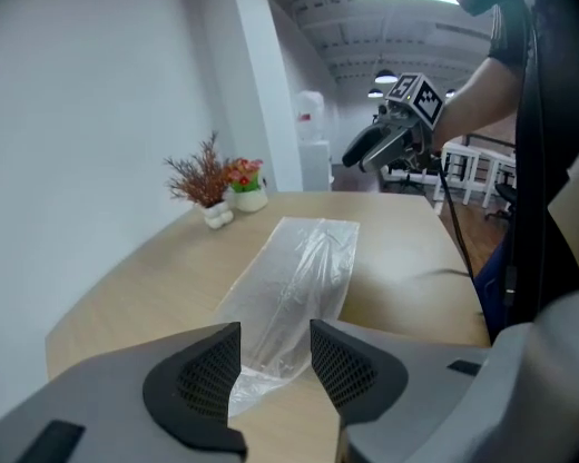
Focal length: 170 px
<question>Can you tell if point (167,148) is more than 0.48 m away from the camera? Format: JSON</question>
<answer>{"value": true}</answer>
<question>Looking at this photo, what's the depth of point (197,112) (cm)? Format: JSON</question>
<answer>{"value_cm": 74.0}</answer>
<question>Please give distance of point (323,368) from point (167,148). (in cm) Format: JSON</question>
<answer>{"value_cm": 93.2}</answer>
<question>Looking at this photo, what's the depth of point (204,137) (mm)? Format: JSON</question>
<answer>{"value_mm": 812}</answer>
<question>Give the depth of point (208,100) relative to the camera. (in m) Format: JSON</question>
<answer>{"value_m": 0.787}</answer>
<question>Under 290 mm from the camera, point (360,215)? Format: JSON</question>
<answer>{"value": false}</answer>
